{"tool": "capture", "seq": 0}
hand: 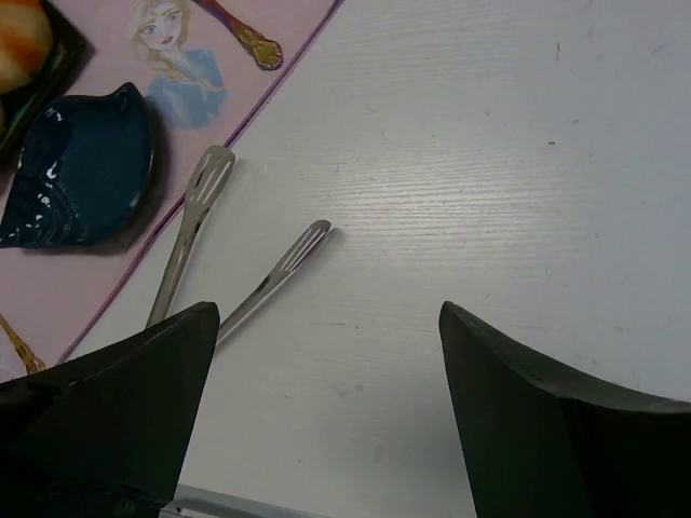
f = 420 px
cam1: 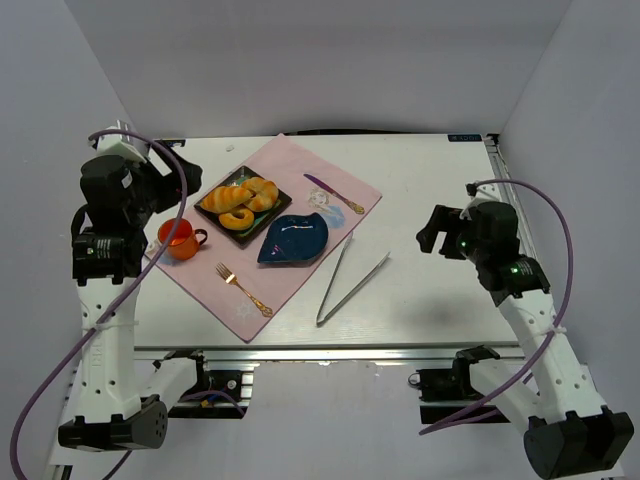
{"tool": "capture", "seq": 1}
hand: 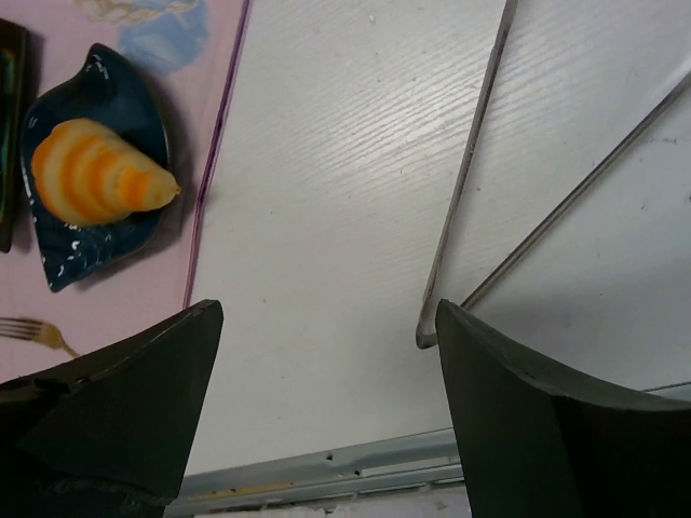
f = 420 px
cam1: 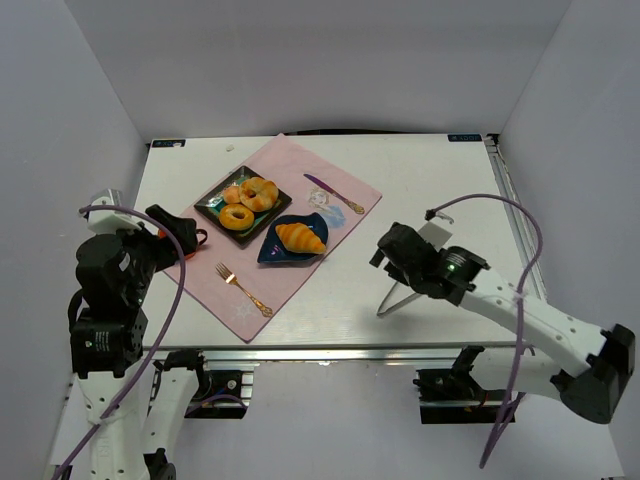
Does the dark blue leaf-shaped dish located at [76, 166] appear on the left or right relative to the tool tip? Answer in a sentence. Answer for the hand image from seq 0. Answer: To grasp the dark blue leaf-shaped dish located at [76, 166], the jaws have to slide left.
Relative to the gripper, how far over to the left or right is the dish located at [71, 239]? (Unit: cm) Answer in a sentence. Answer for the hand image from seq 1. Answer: The horizontal offset in the image from the tool tip to the dish located at [71, 239] is 23.9 centimeters left.
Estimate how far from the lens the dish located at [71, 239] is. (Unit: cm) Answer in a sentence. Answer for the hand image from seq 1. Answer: Relative to the camera, the dish located at [71, 239] sits at a depth of 37.3 centimeters.
